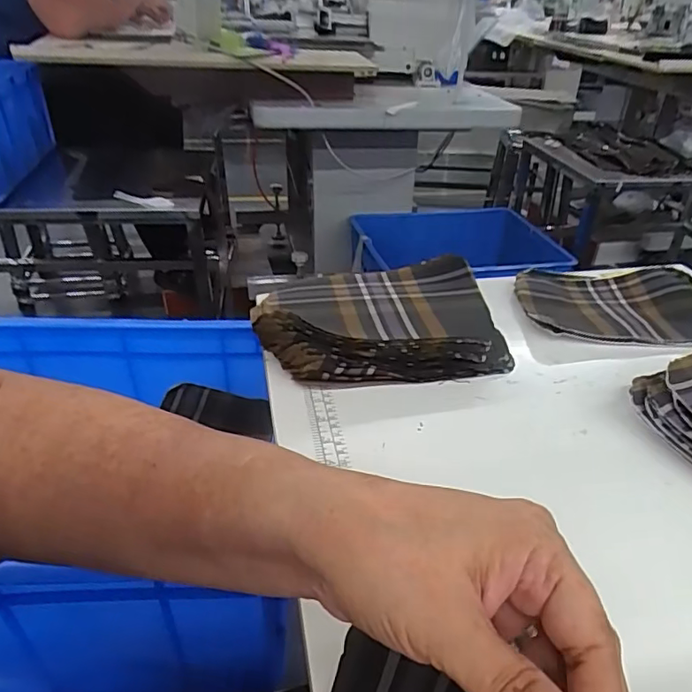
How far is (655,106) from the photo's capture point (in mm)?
2242

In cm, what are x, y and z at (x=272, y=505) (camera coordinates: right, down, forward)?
(-2.6, 5.8, 20.0)

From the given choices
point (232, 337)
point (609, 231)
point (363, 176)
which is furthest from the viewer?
point (609, 231)

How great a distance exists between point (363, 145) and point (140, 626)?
1.501 meters

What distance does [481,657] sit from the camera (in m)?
0.165

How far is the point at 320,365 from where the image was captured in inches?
17.73

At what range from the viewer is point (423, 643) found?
0.555 ft

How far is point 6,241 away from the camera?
180.3cm

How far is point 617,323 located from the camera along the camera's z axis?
56.5cm

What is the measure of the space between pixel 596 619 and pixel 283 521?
110 mm

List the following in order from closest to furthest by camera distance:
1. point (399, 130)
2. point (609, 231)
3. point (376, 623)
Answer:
1. point (376, 623)
2. point (399, 130)
3. point (609, 231)

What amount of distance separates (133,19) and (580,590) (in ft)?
5.911

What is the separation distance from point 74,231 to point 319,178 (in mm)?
1078

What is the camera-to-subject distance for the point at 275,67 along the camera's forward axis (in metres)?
1.314

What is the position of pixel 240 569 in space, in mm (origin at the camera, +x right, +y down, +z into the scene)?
(-42, 91, 223)

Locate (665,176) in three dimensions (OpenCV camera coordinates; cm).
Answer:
(92.4, -48.5, 159.5)

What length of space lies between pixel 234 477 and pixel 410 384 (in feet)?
0.910

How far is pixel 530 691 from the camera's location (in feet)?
0.530

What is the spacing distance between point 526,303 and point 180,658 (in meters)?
0.461

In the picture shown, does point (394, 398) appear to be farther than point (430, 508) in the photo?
Yes

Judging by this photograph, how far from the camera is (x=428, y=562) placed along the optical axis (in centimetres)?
17.5

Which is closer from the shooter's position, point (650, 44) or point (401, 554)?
point (401, 554)

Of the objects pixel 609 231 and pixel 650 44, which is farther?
pixel 609 231
